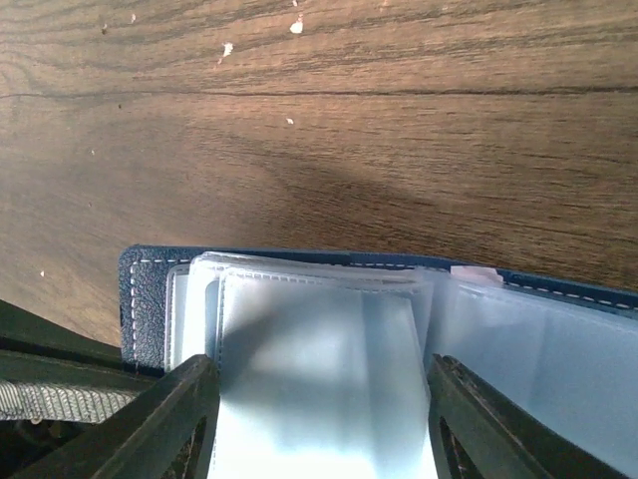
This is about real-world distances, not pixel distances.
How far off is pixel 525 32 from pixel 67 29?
0.777 feet

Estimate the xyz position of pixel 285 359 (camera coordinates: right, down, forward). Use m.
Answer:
(-0.008, 0.029, 0.094)

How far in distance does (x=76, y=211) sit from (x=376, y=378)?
8.28 inches

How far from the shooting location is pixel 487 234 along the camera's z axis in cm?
10.0

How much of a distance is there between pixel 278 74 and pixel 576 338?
0.117m

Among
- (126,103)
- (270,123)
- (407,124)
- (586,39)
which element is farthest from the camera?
(126,103)

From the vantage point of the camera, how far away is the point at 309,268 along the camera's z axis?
0.310 feet

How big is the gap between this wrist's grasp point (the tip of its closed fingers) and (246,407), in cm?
2.0

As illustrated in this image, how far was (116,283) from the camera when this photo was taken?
207 mm

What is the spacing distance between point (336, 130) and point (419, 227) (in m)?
0.041

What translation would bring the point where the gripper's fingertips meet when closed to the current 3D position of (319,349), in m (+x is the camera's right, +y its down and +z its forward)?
(-0.001, -0.008, -0.002)

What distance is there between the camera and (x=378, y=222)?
0.117m

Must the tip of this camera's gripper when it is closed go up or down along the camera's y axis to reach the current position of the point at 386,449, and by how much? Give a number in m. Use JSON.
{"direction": "down", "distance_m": 0.018}

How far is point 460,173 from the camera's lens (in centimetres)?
10.3

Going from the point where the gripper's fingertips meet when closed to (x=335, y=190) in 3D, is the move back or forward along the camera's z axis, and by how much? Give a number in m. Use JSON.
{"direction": "forward", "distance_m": 0.030}

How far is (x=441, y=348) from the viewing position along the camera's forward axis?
3.94 inches

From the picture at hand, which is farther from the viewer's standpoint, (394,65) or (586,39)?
(394,65)

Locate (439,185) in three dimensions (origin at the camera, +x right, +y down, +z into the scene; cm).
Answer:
(3.3, -1.5, 10.6)

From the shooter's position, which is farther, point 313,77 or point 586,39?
point 313,77

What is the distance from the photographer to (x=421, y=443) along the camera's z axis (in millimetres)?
95

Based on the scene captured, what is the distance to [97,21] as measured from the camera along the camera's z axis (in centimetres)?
19.8

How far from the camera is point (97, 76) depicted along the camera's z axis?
7.93 inches

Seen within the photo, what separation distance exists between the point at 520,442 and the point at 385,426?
0.043 meters

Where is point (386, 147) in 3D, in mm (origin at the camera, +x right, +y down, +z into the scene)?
(20, -27, 114)

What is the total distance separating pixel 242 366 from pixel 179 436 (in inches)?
0.92

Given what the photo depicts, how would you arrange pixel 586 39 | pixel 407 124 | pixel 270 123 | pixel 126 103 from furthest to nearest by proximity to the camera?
pixel 126 103, pixel 270 123, pixel 407 124, pixel 586 39

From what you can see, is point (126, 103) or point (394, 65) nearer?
point (394, 65)
